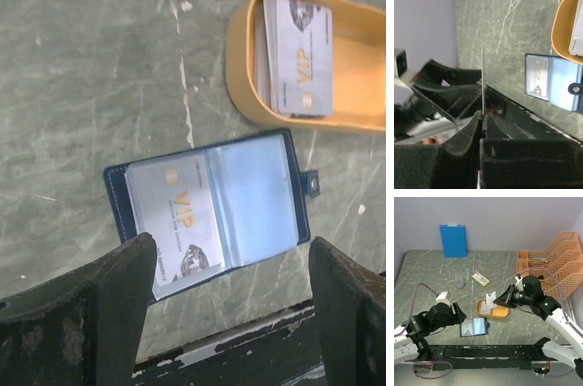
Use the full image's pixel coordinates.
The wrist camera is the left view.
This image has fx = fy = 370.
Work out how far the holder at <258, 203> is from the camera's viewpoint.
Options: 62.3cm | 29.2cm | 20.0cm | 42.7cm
29.2cm
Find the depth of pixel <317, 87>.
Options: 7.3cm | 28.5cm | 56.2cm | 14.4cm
28.5cm
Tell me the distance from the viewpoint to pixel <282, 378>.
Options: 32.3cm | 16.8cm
32.3cm
